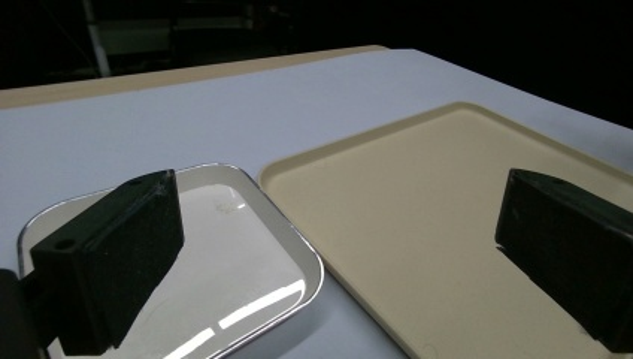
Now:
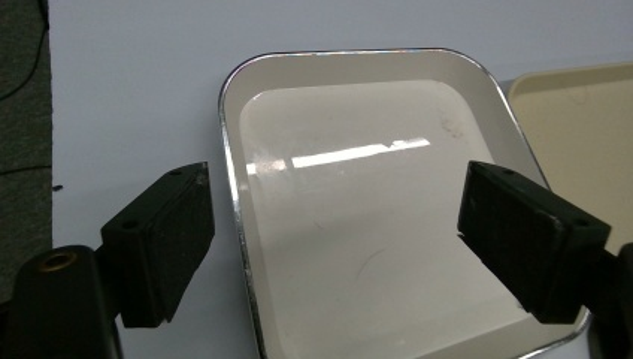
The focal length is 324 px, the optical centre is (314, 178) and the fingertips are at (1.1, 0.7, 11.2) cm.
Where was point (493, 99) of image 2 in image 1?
[249, 183]
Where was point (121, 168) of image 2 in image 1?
out of view
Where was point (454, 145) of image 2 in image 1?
[227, 219]
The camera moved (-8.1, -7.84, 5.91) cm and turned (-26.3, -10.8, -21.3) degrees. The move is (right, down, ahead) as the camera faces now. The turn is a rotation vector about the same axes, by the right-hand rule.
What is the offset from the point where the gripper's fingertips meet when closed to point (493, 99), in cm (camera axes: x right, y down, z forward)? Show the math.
Match in image 1: (249, 183)
Lens distortion: small
Without the rotation = (249, 183) rotated by (26.3, 10.8, 21.3) degrees = (339, 13)
Disparity in x = 339 - 493 = -154 px
Pixels from centre = 339 - 314 = 25 px
Depth = (focal length * move right - pixels from centre * move ahead) / disparity = (324 * (-8.1) - 25 * 5.91) / (-154) = (-2624.4 - 147.75) / (-154) = -2772.15 / (-154) = 18.0 cm
Right of the camera = (x - centre x) * depth / focal length = (493 - 314) * 18.0 / 324 = 9.9 cm
Down from the camera = (y - centre y) * depth / focal length = (99 - 178) * 18.0 / 324 = -4.4 cm
Offset = (right, down, depth) - fingertips = (9.9, -4.4, 18.0) - (1.1, 0.7, 11.2) = (8.8, -5.1, 6.8) cm
Between the fingers? no
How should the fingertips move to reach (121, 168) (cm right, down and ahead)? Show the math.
Match in image 1: out of view, so can't triangulate
Depth: about 14.1 cm
Right of the camera = (x - centre x) * depth / focal length = (121 - 314) * 14.1 / 324 = -8.4 cm
Down from the camera = (y - centre y) * depth / focal length = (168 - 178) * 14.1 / 324 = -0.4 cm
Offset = (right, down, depth) - fingertips = (-8.4, -0.4, 14.1) - (1.1, 0.7, 11.2) = (-9.5, -1.1, 2.9) cm
Between the fingers? no
